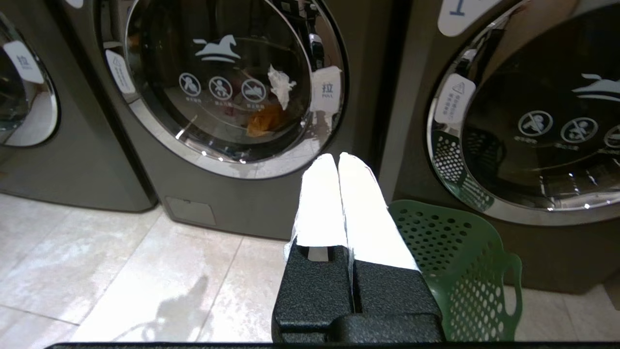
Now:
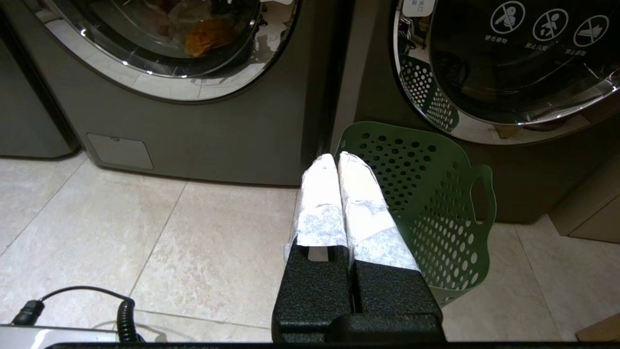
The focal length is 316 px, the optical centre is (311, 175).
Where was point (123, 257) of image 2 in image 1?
[190, 306]
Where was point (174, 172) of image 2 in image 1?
[233, 228]
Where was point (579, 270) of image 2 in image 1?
out of view
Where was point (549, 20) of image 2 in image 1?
[577, 126]
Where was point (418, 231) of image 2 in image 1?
[455, 298]
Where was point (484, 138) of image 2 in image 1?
[518, 218]
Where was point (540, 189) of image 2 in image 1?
[586, 264]
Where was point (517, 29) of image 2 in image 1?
[545, 132]
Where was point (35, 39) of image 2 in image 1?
[136, 132]
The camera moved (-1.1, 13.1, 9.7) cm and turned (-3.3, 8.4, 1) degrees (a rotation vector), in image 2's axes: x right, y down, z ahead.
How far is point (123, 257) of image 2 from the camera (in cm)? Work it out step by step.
In image 1: (190, 306)
Lens distortion: small
Corrected for the turn = (190, 306) rotated by (3.3, -8.4, -1) degrees = (139, 296)
Shift in y = 296 - 257 = 39 px
Pixels from centre = 296 - 175 = 121 px
Depth = (focal length * move down - pixels from centre * move ahead) / shift = (316 * 13.1 - 121 * 9.7) / 39 = (4139.6 - 1173.7) / 39 = 2965.9 / 39 = 76.0 cm
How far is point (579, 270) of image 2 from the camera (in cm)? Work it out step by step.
In image 1: out of view, so can't triangulate
Depth ≈ 84.3 cm
